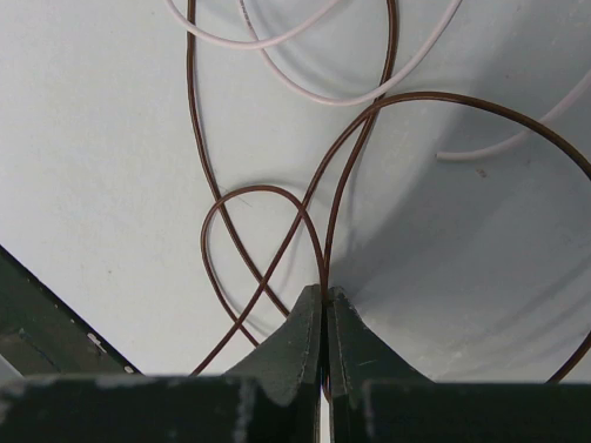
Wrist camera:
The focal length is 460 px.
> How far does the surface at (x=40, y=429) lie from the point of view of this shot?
Roughly 33mm.
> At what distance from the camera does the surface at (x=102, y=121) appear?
181mm.
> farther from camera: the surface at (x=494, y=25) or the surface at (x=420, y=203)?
The surface at (x=420, y=203) is deeper.
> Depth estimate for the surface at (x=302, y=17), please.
Somewhere near 119mm.
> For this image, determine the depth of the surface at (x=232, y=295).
I'd estimate 181mm.
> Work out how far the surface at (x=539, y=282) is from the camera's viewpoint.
111mm.
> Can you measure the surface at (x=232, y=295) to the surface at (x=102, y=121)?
Estimated: 82mm.
